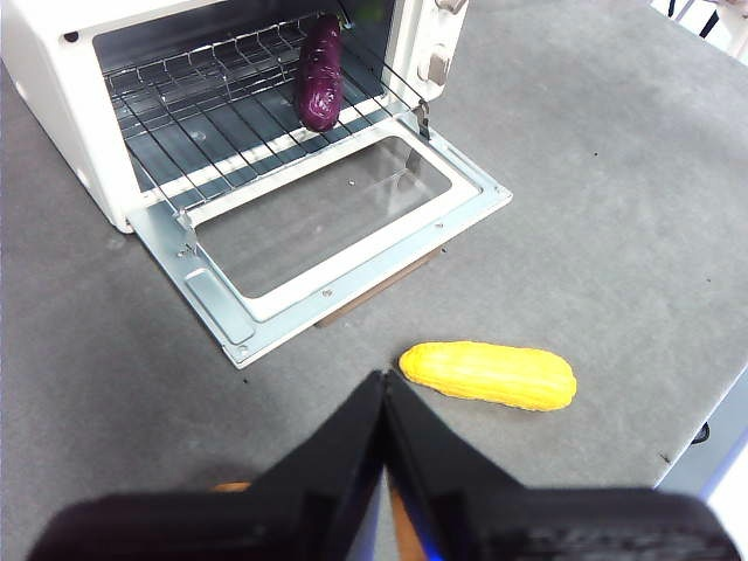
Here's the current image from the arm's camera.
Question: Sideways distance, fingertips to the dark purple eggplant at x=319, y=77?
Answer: Left: 5.8 cm.

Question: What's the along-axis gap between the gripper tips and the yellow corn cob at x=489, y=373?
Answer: 23.8 cm.

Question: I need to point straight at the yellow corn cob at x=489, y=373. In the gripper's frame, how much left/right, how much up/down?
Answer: Right: 7.7 cm and down: 13.0 cm.

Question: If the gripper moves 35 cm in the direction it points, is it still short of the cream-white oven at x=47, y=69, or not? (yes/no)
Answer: No.

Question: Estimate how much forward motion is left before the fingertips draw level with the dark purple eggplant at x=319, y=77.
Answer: 40.4 cm.

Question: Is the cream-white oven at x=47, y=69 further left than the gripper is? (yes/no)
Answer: Yes.

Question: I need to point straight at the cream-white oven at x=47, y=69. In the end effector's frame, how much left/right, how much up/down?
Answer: Left: 20.2 cm and up: 7.8 cm.

